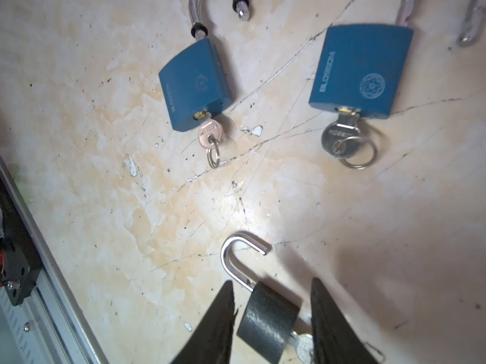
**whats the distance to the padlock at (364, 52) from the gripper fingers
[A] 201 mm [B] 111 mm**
[B] 111 mm

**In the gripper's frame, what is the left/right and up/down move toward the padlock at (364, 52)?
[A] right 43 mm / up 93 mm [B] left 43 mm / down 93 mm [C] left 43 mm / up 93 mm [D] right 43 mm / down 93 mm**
[A] right 43 mm / up 93 mm

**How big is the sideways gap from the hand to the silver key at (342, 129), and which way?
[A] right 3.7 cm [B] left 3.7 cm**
[A] right 3.7 cm

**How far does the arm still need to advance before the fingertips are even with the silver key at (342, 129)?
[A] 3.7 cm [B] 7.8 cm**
[A] 3.7 cm

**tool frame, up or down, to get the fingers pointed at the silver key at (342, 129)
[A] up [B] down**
[A] up

